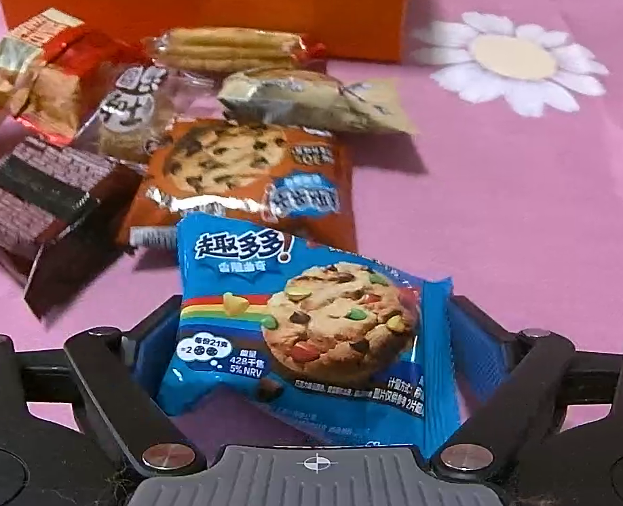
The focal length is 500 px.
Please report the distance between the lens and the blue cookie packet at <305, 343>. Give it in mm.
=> 113
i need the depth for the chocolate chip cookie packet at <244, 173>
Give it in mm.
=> 181
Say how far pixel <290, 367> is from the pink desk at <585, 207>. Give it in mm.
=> 160
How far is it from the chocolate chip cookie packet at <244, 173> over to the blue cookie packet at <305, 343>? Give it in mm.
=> 87
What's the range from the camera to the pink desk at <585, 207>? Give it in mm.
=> 201
